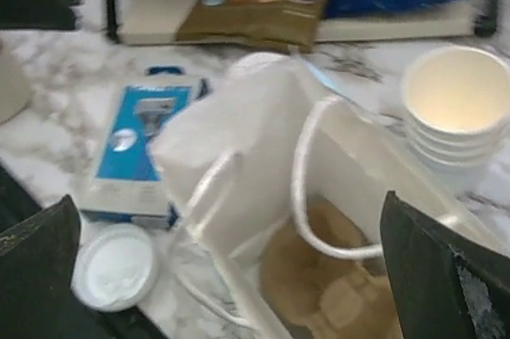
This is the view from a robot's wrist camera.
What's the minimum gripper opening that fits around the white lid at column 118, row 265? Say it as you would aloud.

nine centimetres

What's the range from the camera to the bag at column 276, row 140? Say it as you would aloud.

thirty-nine centimetres

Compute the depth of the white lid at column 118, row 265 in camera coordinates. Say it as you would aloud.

fifty-seven centimetres

